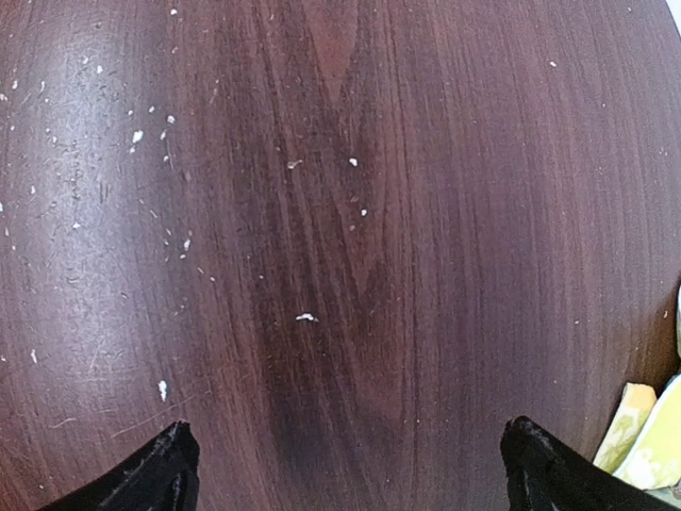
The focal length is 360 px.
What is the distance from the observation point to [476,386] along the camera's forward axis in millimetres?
166

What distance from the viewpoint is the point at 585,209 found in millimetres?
184

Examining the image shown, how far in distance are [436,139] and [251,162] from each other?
0.083 metres

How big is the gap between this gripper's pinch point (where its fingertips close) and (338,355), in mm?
57

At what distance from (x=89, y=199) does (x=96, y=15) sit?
90 mm

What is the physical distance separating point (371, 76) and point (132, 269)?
0.429 feet

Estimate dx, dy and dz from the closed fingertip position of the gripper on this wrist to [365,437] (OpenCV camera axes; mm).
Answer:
(8, 30, 60)

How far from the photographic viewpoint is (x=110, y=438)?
0.402 ft

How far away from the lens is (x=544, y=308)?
177mm

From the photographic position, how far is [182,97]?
0.422 feet

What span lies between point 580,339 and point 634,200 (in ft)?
0.366

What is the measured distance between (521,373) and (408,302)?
8.4 cm

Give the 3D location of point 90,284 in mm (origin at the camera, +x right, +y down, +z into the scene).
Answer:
(-103, 13, 121)

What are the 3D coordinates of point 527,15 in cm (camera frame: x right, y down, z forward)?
(11.4, -15.0, 17.3)

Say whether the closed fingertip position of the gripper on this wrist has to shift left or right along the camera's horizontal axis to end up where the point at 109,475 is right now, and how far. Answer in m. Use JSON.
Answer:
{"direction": "left", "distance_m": 0.054}

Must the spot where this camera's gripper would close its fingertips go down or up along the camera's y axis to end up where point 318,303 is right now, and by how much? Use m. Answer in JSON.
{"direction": "up", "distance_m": 0.034}

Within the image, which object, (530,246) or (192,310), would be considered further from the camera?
(530,246)

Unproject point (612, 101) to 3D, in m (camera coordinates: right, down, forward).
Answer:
(0.191, -0.109, 0.194)

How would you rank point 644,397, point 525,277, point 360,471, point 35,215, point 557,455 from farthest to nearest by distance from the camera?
point 644,397, point 525,277, point 360,471, point 35,215, point 557,455

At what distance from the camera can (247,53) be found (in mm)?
135

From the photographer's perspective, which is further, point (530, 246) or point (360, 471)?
point (530, 246)

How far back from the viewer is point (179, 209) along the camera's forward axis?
13.0 centimetres

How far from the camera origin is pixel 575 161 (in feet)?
0.596

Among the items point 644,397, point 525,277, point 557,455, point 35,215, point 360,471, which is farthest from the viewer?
point 644,397

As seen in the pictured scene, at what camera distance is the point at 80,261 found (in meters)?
0.120

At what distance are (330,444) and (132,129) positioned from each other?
16.1cm

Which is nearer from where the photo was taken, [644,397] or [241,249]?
[241,249]
